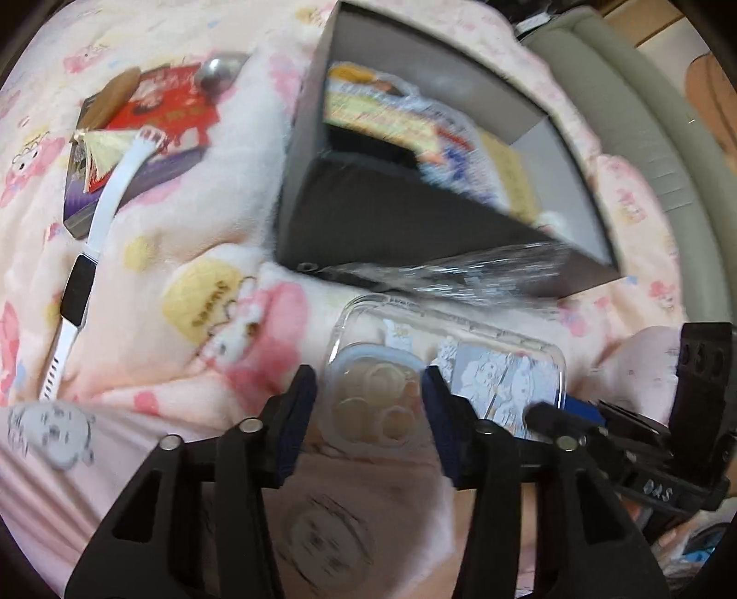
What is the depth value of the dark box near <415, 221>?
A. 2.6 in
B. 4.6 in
B
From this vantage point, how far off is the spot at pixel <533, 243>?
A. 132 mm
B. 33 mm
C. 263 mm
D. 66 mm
A
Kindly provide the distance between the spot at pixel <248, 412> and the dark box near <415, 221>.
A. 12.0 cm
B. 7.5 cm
A
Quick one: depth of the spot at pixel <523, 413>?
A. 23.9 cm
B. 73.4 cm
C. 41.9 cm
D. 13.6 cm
D
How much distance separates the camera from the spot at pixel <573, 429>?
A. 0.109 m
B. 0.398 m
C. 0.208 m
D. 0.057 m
A
